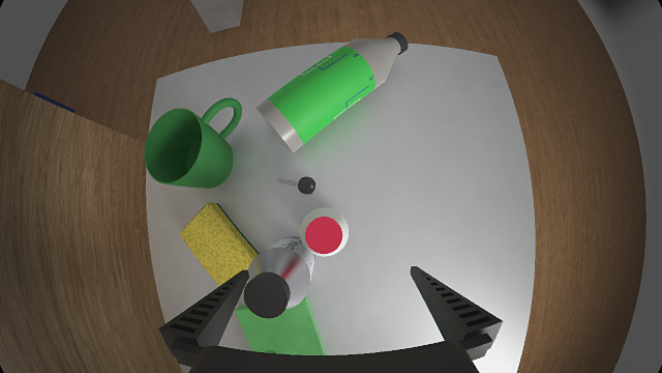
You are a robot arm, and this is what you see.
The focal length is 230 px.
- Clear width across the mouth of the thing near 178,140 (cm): 7.5
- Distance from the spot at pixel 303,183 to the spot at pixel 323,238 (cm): 10.6
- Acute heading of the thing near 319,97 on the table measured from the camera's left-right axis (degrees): 41
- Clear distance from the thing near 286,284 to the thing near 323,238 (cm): 0.5
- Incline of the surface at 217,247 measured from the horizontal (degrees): 0
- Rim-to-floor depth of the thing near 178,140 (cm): 8.1
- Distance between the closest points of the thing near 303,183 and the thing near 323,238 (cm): 2.0
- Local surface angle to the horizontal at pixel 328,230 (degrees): 0
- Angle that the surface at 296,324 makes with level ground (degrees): 0
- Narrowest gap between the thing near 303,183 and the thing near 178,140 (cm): 6.1
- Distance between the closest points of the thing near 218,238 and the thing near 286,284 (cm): 1.0
